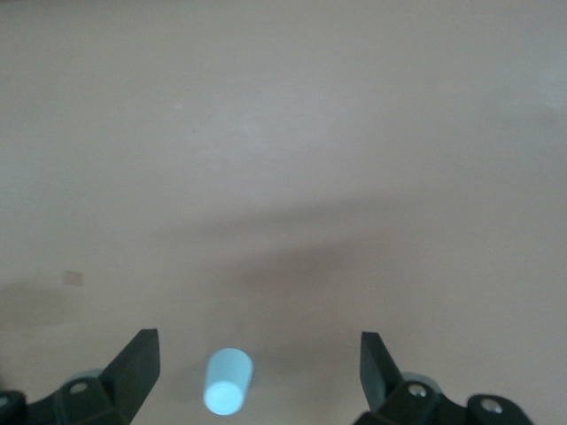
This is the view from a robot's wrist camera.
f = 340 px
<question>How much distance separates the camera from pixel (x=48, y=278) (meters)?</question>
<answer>0.554</answer>
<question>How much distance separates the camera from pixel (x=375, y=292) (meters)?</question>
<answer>0.585</answer>
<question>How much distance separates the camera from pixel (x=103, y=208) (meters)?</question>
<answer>0.543</answer>
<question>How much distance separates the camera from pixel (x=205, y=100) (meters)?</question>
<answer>0.529</answer>
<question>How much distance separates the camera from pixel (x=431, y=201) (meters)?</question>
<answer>0.568</answer>
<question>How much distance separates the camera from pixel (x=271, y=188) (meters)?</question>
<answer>0.552</answer>
